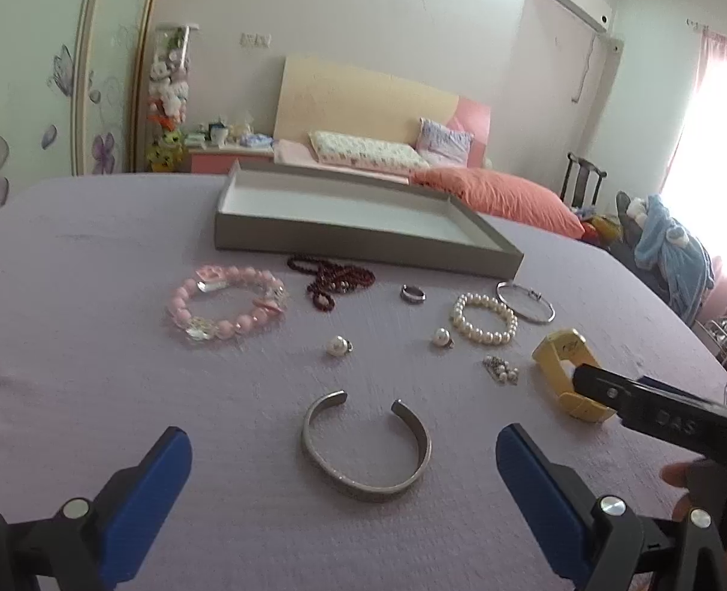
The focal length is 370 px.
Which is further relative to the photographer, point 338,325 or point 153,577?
point 338,325

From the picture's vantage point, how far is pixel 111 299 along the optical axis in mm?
221

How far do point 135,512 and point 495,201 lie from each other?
4.895 feet

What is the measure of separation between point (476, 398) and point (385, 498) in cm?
10.5

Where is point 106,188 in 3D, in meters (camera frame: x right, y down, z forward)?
(-0.340, -0.154, 0.392)

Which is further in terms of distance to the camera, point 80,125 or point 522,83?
point 522,83

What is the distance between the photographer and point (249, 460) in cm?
15.5

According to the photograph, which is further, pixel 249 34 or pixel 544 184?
pixel 544 184

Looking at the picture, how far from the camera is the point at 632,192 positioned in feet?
7.367

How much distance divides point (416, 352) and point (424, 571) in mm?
152

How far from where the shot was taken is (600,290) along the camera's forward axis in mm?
500

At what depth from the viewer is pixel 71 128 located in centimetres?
99.0

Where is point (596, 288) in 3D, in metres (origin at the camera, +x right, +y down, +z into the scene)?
(0.367, -0.018, 0.498)

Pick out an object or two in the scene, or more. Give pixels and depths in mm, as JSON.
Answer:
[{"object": "lilac tablecloth", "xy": [48, 393], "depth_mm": 143}]

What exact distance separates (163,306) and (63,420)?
11.1 centimetres

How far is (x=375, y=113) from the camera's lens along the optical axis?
2.183 meters

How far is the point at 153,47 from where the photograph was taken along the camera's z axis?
1.492 meters

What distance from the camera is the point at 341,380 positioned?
0.706ft
